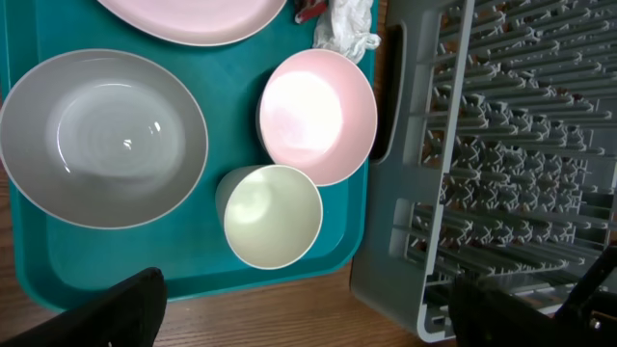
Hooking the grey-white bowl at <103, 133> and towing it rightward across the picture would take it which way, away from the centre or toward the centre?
toward the centre

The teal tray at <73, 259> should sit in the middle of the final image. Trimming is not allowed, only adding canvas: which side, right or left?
left

